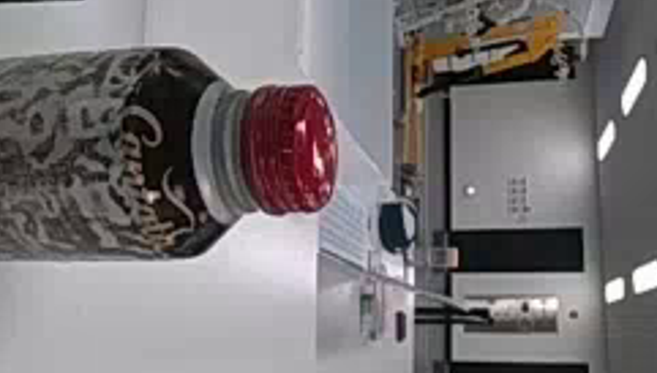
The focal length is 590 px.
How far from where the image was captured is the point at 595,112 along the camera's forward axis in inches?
293.41

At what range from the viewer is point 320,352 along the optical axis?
0.966 meters

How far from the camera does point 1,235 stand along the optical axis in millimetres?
177

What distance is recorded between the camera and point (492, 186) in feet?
25.144

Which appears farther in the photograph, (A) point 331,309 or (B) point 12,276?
(A) point 331,309

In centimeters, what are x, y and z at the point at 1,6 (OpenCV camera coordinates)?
(-12.4, -6.8, 24.1)

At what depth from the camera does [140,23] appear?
13.01 inches

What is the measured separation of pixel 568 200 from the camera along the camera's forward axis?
742.6 cm

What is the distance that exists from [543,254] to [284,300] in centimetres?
751.8

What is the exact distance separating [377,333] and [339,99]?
33.43 inches

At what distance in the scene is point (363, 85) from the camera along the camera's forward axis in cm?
57.2

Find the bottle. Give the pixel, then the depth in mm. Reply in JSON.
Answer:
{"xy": [64, 156], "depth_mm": 161}

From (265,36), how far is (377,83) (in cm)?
27.5

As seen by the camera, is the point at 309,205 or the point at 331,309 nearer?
the point at 309,205

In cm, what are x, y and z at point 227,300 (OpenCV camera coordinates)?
(-6.9, 8.0, 41.3)

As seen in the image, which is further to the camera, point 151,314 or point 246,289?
point 246,289

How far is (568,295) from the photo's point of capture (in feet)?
24.037

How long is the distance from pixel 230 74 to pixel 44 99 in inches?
6.11
